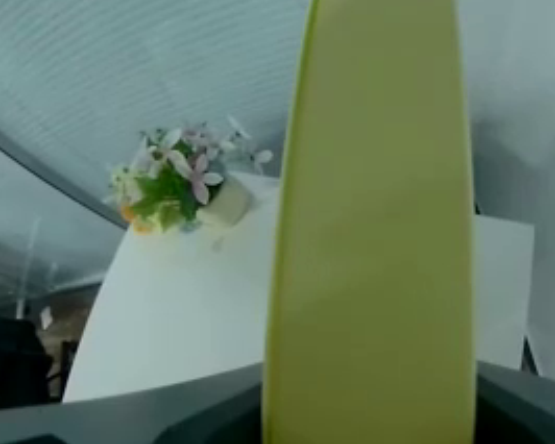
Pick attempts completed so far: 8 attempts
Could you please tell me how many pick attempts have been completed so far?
So far, 8 pick attempts have been completed.
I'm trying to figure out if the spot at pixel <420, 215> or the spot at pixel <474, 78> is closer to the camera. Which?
That would be the spot at pixel <420, 215>.
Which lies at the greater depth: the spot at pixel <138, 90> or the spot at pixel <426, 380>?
The spot at pixel <138, 90> is further.
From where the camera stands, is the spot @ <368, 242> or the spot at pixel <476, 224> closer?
the spot @ <368, 242>
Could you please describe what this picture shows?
A long, flat object fills much of the view in front of a table with a flower arrangement on it, with pale walls behind.
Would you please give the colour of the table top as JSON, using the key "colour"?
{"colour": "white"}
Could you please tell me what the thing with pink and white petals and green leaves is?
It is a bunch of flowers in a small pale pot.
